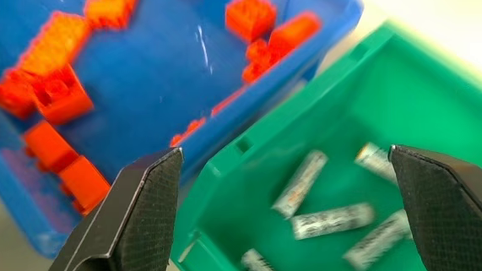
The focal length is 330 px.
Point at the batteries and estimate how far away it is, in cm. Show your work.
Pixel: (333, 220)
Edge pixels: (294, 228), (374, 213)
Span in the image = sqrt((374 - 294)^2 + (228 - 213)^2) = 81 px
True span: about 5.3 cm
Depth = focal length * true span / span in the image = 330 * 5.3 / 81 = 21.6 cm
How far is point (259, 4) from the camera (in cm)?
27.0
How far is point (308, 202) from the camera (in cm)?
21.5
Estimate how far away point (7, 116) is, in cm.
22.9
